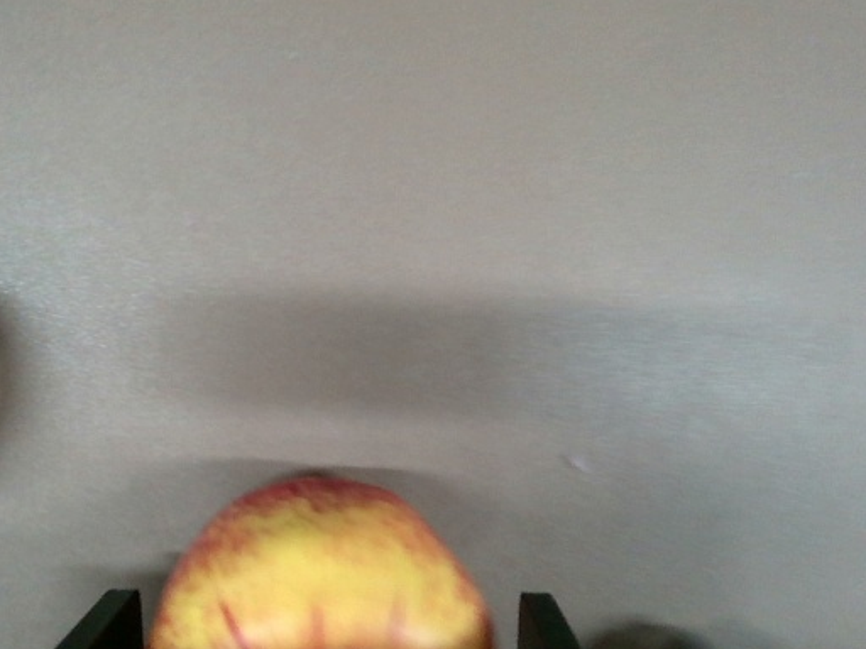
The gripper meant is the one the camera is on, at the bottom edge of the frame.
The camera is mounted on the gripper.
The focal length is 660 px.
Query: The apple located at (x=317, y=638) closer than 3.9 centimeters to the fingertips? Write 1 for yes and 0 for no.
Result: 0
